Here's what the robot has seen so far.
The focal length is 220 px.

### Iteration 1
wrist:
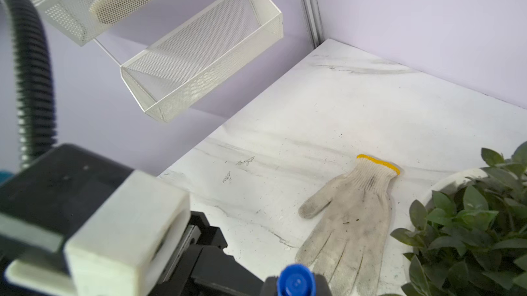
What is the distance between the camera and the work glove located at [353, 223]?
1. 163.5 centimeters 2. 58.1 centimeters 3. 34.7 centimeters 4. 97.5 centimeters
3
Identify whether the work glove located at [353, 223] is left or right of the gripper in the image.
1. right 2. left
1

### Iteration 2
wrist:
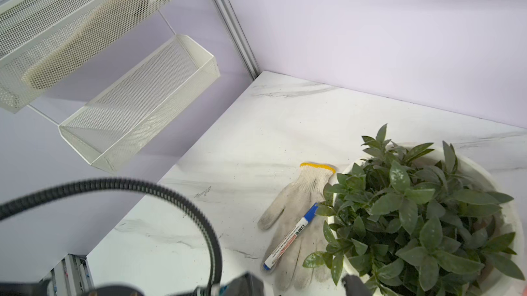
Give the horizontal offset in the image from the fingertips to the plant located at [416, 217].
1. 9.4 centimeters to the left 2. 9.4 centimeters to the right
2
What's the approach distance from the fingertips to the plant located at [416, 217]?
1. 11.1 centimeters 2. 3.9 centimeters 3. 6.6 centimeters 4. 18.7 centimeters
3

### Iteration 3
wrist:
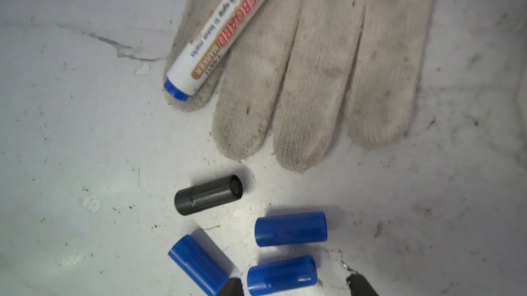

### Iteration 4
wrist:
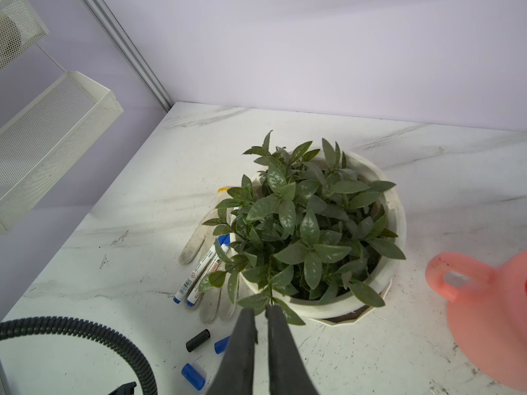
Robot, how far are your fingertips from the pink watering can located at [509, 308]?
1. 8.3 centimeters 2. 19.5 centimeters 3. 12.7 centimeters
2
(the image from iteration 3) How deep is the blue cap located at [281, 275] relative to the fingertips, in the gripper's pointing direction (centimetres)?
1.2 centimeters
